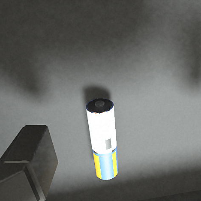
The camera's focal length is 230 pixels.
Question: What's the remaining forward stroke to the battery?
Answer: Roughly 0.7 inches.

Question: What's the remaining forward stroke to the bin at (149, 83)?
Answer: Roughly 1.3 inches.

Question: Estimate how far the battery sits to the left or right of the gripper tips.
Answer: 0.7 inches left or so.

